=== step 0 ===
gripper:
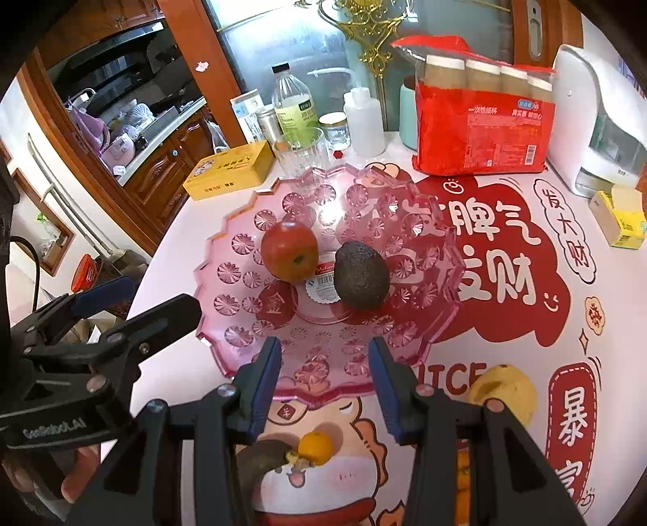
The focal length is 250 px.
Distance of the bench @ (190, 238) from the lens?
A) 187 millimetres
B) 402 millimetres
B
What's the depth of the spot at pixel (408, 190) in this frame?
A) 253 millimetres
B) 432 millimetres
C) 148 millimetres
A
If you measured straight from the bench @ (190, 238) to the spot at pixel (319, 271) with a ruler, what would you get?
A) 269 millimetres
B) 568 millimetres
A
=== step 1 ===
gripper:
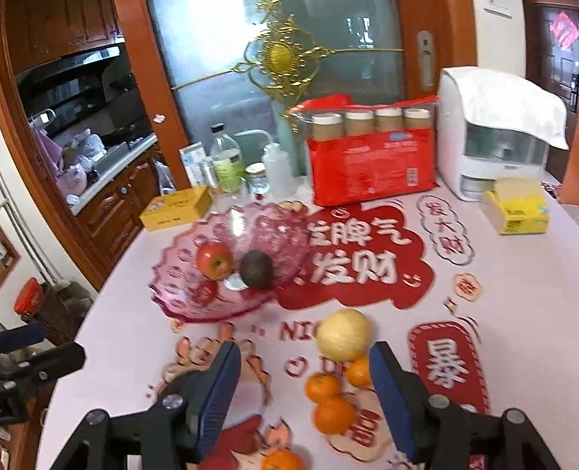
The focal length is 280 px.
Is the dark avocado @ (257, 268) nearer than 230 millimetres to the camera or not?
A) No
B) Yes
A
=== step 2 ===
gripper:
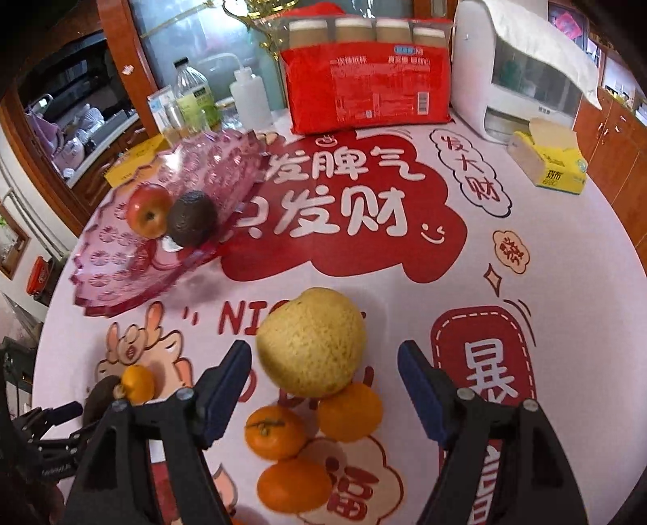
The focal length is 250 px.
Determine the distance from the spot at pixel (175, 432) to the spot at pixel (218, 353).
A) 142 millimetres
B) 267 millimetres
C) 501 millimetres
A
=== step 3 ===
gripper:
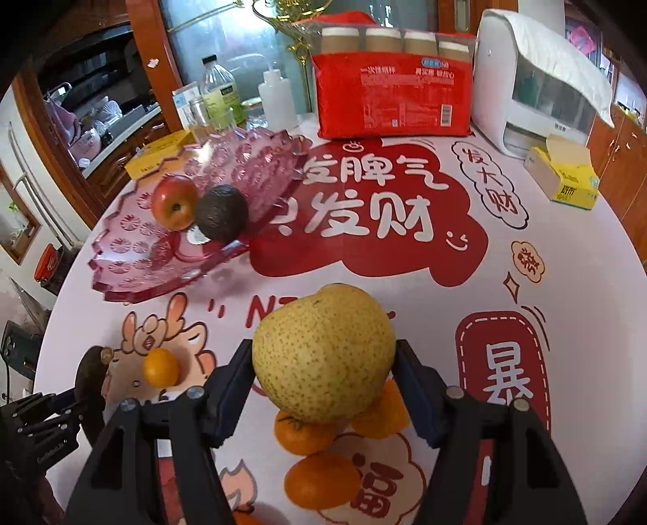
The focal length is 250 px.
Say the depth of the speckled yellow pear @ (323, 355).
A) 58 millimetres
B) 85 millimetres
B
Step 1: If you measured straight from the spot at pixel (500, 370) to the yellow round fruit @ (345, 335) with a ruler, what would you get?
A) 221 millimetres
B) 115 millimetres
A
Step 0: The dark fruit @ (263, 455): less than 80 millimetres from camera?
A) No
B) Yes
A
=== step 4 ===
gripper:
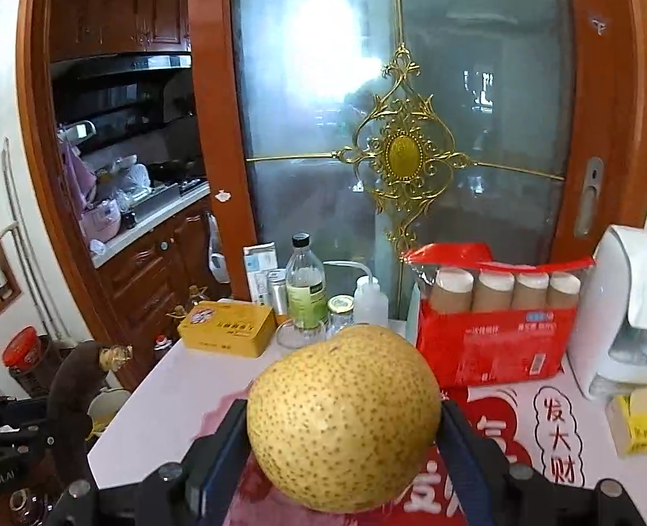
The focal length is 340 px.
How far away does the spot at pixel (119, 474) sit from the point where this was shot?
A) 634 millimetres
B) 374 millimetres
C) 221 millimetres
B
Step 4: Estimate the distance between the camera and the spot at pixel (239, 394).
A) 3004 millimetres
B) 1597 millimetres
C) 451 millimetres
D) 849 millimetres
C
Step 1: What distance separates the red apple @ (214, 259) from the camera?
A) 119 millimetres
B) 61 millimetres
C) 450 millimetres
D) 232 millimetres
C
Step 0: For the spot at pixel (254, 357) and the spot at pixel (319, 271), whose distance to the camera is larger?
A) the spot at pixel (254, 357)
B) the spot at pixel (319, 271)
B
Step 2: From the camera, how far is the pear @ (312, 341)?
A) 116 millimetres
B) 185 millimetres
A
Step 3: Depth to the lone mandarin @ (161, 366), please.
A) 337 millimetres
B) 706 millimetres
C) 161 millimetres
C
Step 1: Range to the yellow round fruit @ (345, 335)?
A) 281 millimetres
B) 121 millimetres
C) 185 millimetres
A
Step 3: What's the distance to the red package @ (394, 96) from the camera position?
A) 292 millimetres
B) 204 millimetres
A
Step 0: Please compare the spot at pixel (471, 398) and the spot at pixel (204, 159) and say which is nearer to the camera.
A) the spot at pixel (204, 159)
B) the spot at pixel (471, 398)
B
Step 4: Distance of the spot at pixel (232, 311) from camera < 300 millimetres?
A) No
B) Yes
A
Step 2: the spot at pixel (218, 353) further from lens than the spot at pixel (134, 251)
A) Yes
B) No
B
